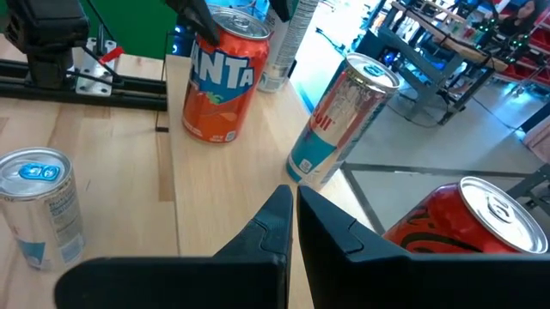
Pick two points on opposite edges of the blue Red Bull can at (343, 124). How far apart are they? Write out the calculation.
True size: about 4.7 cm
Edge pixels: (315, 108), (361, 135)
Size in the image = sqrt((361 - 315)^2 + (135 - 108)^2) = 53 px
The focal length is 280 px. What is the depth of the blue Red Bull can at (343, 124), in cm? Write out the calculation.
Distance = focal length * true size / size in the image = 280 * 4.7 / 53 = 24.8 cm
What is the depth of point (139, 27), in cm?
133.0
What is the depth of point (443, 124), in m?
3.273
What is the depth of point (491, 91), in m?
4.634
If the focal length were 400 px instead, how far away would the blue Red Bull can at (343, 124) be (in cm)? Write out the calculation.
Distance = focal length * true size / size in the image = 400 * 4.7 / 53 = 35.5 cm
